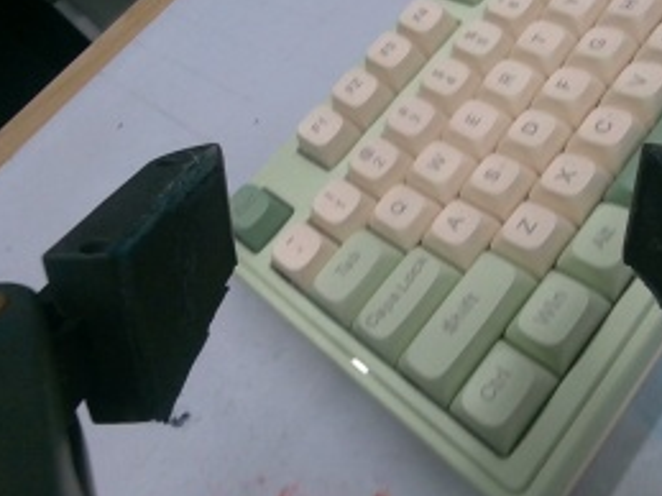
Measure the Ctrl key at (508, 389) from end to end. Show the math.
Actual size: about 2.1 cm
Edge pixels: (476, 433), (529, 361)
Apparent size = sqrt((529 - 476)^2 + (433 - 361)^2) = 89 px
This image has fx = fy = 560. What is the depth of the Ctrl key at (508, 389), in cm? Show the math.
Depth = focal length * actual size / apparent size = 560 * 2.1 / 89 = 13.2 cm
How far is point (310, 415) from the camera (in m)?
0.179
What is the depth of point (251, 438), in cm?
18.2
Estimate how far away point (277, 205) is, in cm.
18.6
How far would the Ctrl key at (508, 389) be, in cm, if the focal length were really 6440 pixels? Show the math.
Depth = focal length * actual size / apparent size = 6440 * 2.1 / 89 = 152.0 cm
